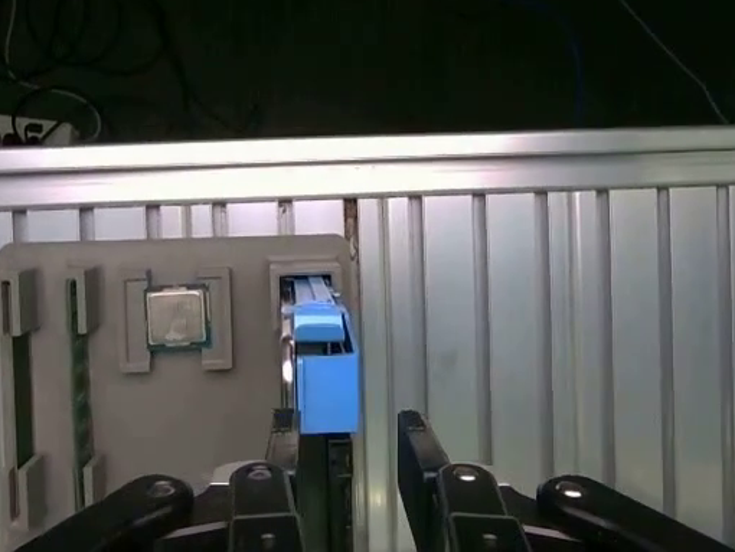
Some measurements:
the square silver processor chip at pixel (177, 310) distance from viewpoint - 32 cm.
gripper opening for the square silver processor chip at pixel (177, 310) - 3 cm.
